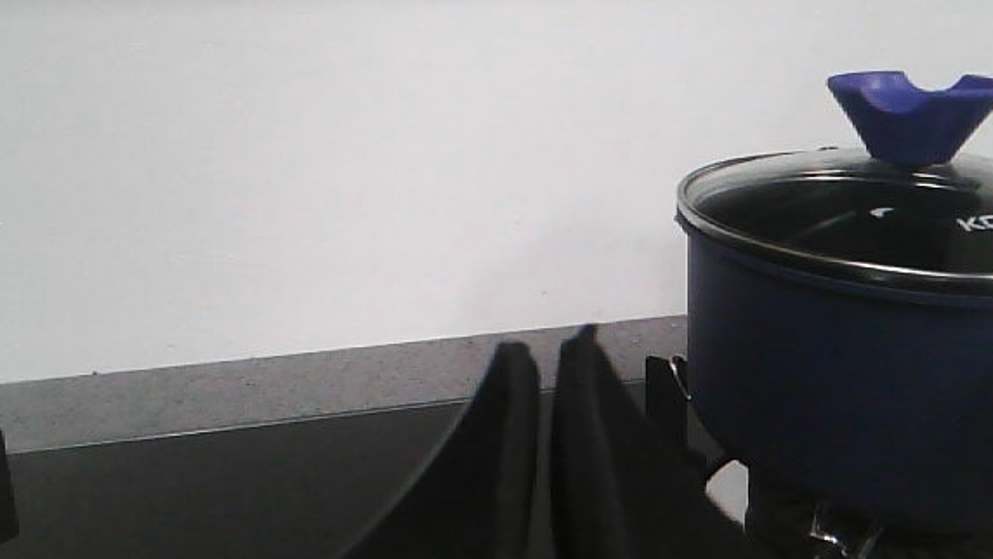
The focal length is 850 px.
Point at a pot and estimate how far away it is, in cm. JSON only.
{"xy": [896, 297], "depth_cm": 25.1}
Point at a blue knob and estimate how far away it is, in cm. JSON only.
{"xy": [912, 125], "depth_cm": 29.5}
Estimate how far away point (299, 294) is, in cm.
54.7
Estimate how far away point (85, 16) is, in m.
0.49
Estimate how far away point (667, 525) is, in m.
0.06
